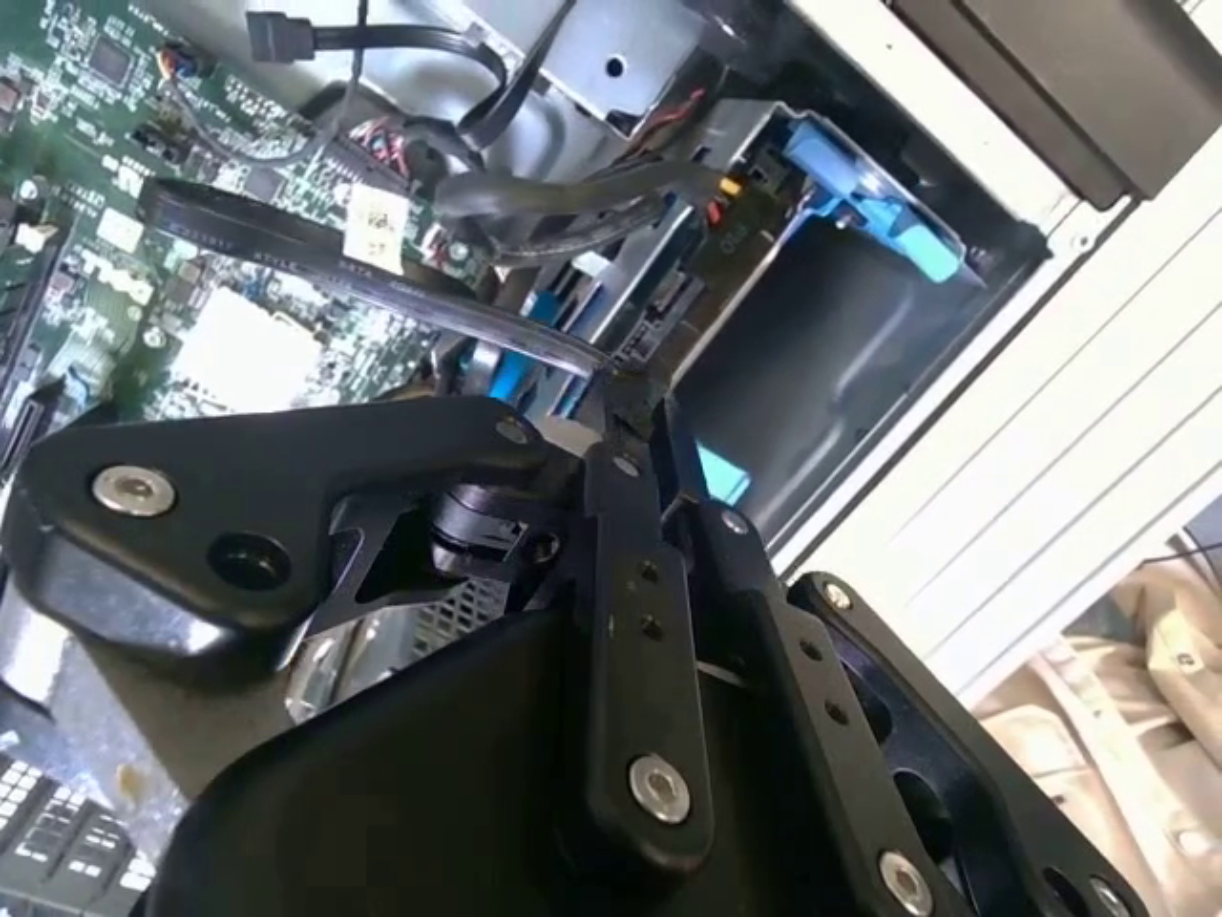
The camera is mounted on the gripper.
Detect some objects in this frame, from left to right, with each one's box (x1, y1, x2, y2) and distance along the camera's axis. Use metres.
- green circuit board: [0, 0, 432, 424]; 0.296 m
- black cable connector: [246, 11, 315, 63]; 0.233 m
- blue plastic latch: [785, 122, 861, 199]; 0.159 m
- blue plastic latch: [855, 199, 962, 283]; 0.171 m
- beige cloth: [976, 560, 1222, 917]; 0.566 m

